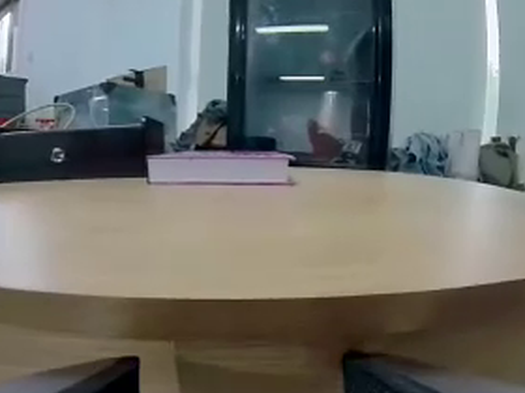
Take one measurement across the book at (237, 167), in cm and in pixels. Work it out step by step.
True span ≈ 15.5 cm
Opposite edges: (147, 167), (289, 167)
Apparent span = 289 - 147 = 142 px
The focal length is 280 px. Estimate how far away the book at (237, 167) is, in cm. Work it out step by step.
Distance from the camera = focal length × true span / apparent span = 280 × 15.5 / 142 = 30.6 cm
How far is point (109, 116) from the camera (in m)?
1.20
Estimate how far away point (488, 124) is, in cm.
123.1
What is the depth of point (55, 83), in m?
2.10
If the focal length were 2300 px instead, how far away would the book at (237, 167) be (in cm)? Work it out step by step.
Distance from the camera = focal length × true span / apparent span = 2300 × 15.5 / 142 = 251.1 cm
